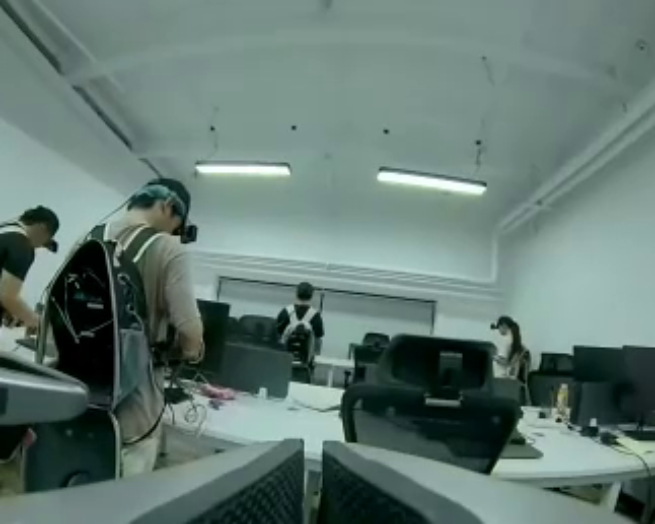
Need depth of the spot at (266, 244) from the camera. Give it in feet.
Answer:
15.2 feet.
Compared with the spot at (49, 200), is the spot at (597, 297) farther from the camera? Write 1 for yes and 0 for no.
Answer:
0
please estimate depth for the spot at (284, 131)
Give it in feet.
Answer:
12.0 feet.
